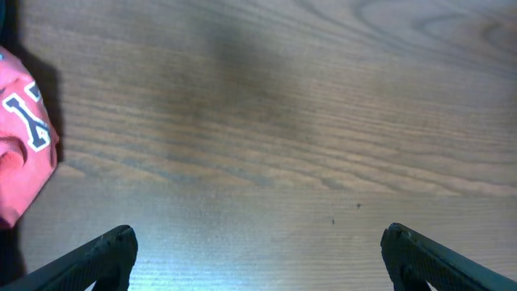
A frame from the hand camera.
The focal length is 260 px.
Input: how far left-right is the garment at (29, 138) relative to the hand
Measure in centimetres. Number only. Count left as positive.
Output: +18
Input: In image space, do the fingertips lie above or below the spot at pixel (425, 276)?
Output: above
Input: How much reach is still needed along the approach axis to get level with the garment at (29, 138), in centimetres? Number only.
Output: 12
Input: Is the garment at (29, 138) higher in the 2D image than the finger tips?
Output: yes
